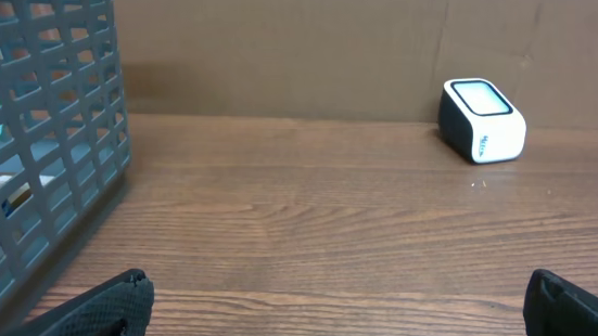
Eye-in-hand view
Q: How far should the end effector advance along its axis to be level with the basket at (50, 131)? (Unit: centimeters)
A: about 18.7 centimeters
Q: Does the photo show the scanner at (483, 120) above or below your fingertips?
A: above
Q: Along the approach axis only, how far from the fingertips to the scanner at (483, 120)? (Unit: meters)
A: about 0.388 meters
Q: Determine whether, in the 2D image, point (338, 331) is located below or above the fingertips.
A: below
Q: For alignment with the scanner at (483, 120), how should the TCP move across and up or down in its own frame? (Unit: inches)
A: right by 8.0 inches; down by 3.4 inches
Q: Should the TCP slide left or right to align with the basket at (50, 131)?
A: left
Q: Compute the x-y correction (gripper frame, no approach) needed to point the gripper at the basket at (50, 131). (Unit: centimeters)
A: left by 22.3 centimeters; down by 2.5 centimeters
